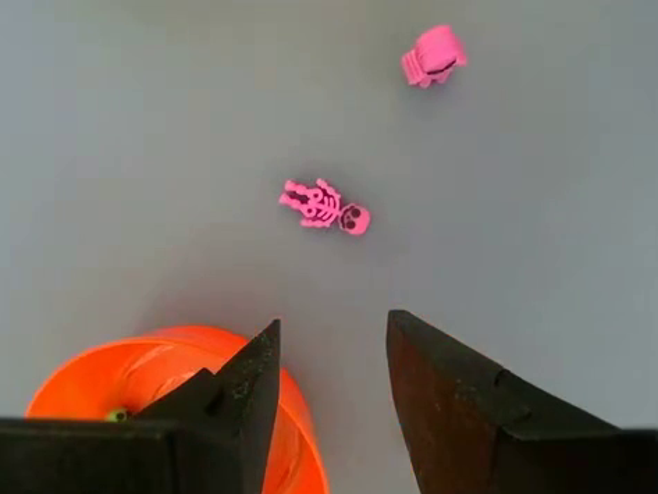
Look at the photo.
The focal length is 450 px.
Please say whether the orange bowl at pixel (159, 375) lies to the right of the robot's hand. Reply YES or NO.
NO
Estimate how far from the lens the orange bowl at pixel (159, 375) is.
200mm
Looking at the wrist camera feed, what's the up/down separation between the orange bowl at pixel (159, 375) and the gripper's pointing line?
63mm down
